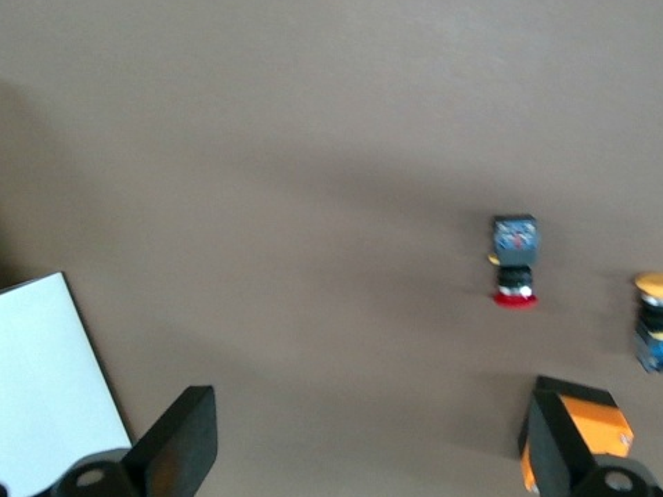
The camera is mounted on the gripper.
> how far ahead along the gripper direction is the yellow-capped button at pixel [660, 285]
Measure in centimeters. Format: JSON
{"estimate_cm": 28.5}
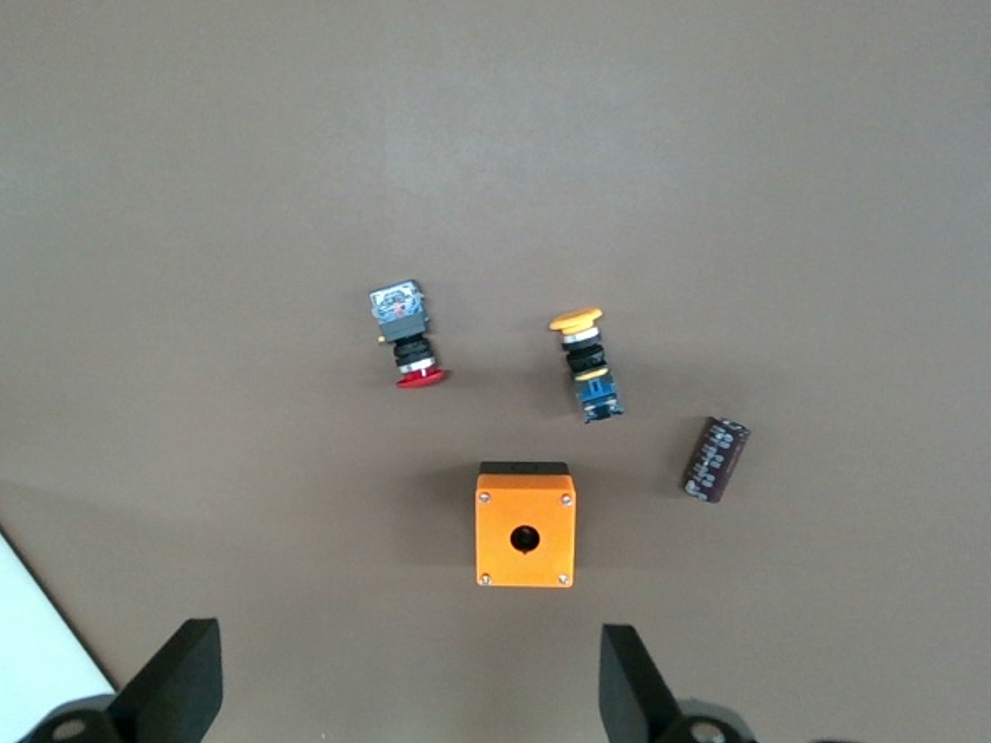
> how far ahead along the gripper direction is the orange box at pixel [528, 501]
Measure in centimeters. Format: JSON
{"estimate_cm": 30.3}
